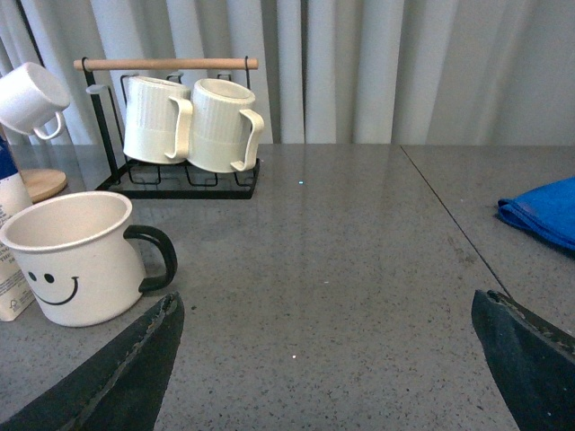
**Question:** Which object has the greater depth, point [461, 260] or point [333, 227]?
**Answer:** Point [333, 227]

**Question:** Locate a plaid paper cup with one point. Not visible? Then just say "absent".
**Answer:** absent

